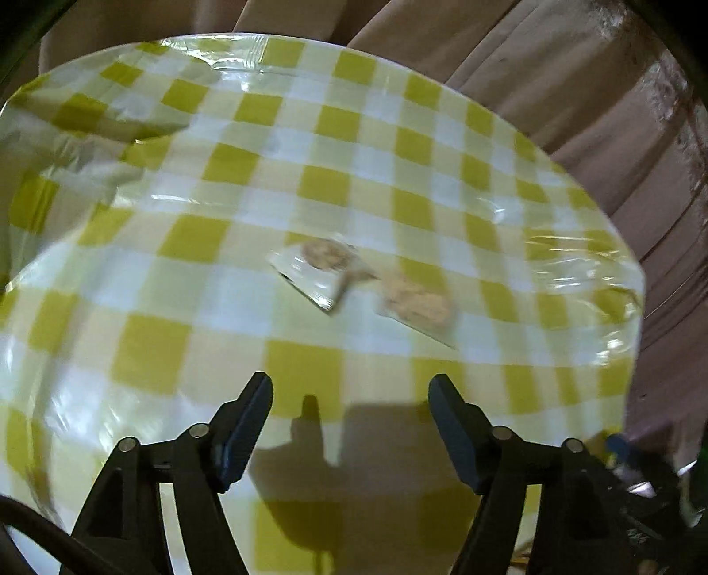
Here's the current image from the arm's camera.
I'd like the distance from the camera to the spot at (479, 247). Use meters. 0.33 m
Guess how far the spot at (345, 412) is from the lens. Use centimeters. 17 cm
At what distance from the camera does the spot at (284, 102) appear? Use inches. 11 in
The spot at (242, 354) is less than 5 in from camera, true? no
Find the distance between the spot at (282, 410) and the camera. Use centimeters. 16 cm
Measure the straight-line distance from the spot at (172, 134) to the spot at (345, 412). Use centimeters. 35 cm
